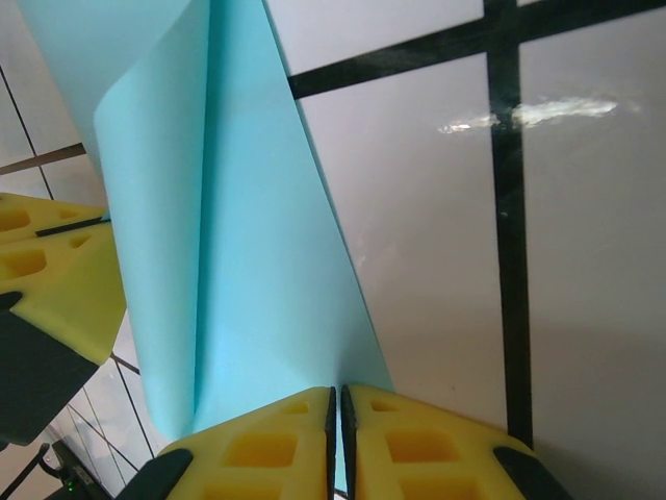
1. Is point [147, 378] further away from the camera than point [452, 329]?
yes
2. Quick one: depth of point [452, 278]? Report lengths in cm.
about 6.5 cm
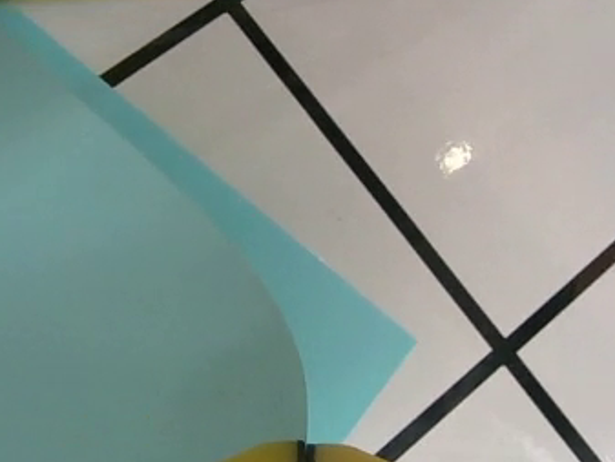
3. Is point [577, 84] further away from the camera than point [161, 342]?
yes
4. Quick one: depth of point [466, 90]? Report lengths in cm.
about 16.9 cm
